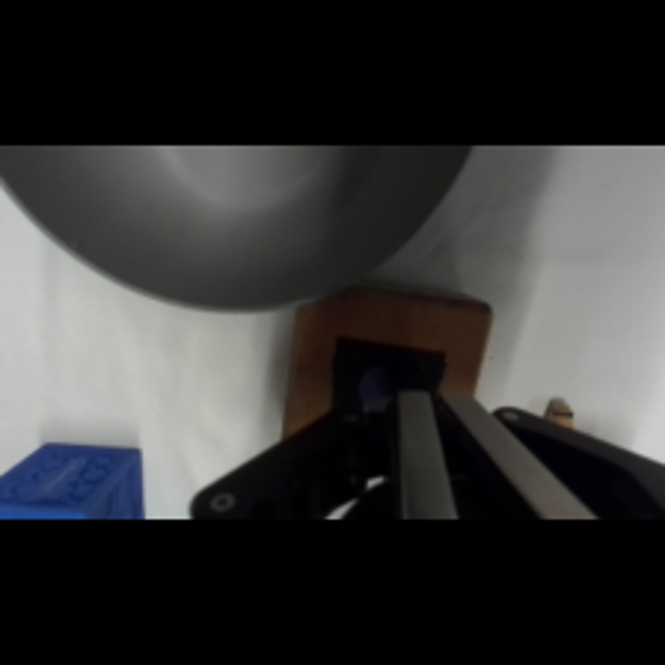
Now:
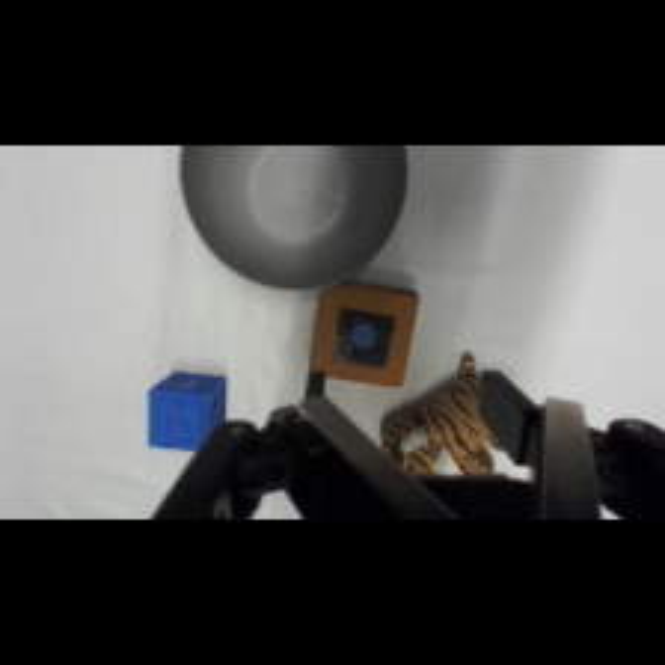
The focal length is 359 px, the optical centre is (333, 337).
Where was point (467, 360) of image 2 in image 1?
[561, 415]
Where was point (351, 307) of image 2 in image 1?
[360, 336]
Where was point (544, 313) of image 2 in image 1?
out of view
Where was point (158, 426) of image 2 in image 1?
out of view
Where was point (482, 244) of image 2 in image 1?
[596, 208]
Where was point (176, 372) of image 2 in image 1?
[49, 446]
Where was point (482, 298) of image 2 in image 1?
[589, 306]
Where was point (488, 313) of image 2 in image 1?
[598, 331]
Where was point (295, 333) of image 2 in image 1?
[258, 375]
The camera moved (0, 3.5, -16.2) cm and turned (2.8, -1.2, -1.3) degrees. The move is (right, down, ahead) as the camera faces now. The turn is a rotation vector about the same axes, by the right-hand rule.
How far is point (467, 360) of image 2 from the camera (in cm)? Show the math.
Same point in image 1: (561, 415)
Lens distortion: small
Without the rotation = (561, 415) rotated by (-2.8, 1.2, 1.3) degrees = (573, 440)
Disparity in x = 573 − 467 = 106 px
Pixels from centre = 573 − 333 = 240 px
Depth = (focal length × move right − pixels from centre × move ahead) / disparity = (359 × 0 − 240 × (-16.2)) / 106 = (0 − (-3888)) / 106 = 3888 / 106 = 36.7 cm
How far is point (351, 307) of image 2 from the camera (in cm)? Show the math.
Same point in image 1: (360, 336)
Lens distortion: small
Without the rotation = (360, 336) rotated by (-2.8, 1.2, 1.3) degrees = (367, 354)
Disparity in y = 354 − 307 = 47 px
Pixels from centre = 354 − 337 = 17 px
Depth = (focal length × move down − pixels from centre × move ahead) / disparity = (359 × 3.5 − 17 × (-16.2)) / 47 = (1256.5 − (-275.4)) / 47 = 1531.9 / 47 = 32.6 cm
